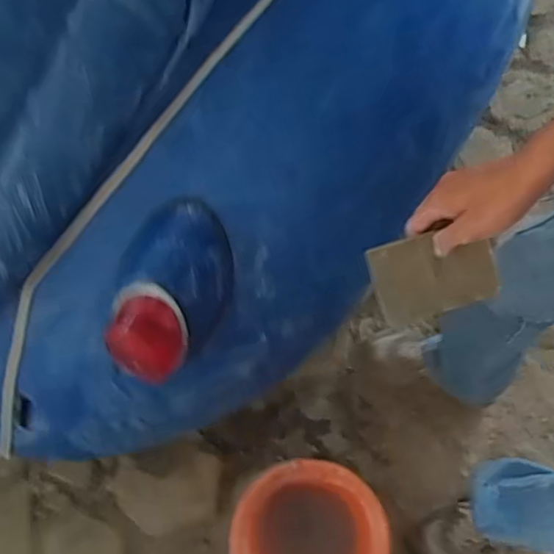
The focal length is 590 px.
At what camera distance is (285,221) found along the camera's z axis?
26.20 inches

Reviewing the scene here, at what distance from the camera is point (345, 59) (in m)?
0.63

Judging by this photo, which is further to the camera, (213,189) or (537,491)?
(537,491)

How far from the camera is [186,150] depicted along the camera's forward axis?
0.64 meters

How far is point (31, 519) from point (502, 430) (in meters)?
0.90

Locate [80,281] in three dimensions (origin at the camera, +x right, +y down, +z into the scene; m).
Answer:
(-0.241, 0.005, 0.721)

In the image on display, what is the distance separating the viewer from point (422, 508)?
3.583 ft

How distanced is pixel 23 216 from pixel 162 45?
0.789 ft

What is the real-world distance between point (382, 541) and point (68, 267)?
2.110 ft

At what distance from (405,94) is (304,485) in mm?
643

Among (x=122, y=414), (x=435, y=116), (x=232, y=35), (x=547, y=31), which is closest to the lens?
(x=232, y=35)

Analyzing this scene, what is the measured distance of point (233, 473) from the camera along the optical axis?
111.9cm

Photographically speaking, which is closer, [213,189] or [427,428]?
[213,189]

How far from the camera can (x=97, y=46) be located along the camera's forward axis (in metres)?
0.56

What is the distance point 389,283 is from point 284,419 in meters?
0.66

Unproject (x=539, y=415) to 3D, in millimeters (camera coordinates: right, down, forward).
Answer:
(530, 280, 1186)

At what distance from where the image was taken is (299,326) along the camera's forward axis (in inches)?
30.23

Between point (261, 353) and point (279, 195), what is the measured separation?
231mm

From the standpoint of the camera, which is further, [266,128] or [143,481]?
[143,481]

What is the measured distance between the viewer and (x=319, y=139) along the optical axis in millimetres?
641

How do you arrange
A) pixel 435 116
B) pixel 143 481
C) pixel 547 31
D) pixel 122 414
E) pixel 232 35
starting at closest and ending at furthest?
pixel 232 35 < pixel 435 116 < pixel 122 414 < pixel 143 481 < pixel 547 31

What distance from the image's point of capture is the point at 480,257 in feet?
1.86

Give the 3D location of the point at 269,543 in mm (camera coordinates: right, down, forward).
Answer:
(-12, 421, 929)
